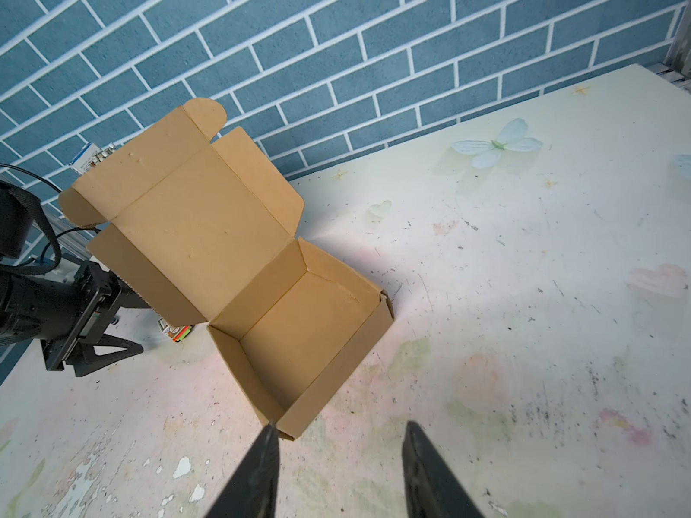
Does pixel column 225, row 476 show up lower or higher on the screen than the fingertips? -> lower
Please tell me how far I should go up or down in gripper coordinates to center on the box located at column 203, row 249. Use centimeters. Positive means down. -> 5.0
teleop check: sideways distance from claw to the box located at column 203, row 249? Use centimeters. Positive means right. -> -15.6
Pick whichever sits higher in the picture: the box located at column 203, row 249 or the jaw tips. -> the box located at column 203, row 249
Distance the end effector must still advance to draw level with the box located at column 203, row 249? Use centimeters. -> 26.7
